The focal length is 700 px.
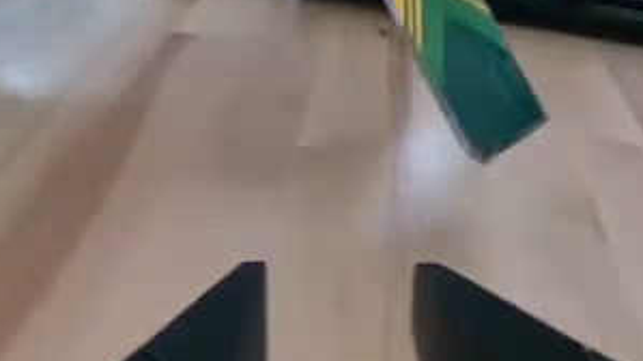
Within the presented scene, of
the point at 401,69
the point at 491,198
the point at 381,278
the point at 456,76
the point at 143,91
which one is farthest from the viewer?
the point at 401,69

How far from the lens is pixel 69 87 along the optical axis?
13.59 inches

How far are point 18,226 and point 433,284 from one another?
0.20 m

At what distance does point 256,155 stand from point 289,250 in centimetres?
6.6

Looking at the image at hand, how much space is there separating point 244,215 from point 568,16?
0.34m

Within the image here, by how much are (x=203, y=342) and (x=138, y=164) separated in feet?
0.75

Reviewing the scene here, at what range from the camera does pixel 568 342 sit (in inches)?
3.05

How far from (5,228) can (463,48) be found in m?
0.17

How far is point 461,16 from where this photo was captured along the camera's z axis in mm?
234

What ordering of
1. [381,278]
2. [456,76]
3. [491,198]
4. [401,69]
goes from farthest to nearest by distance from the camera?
[401,69] → [491,198] → [381,278] → [456,76]

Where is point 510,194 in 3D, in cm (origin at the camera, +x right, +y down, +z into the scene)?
(8.4, 0.6, 31.8)

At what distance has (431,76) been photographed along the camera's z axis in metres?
0.23

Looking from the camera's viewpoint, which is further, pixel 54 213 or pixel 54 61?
pixel 54 61

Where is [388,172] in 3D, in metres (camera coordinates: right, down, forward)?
(0.030, -0.004, 0.319)

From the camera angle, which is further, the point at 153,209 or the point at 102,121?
the point at 102,121

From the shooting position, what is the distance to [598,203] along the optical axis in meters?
0.32

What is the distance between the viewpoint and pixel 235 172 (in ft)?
0.99

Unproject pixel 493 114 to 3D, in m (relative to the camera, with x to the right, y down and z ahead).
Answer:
(0.056, -0.022, 0.233)

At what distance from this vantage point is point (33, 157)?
28.9 cm

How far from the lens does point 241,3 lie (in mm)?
477

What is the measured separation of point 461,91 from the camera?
0.23 m

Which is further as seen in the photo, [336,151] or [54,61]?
[54,61]

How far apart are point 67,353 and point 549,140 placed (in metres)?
0.27
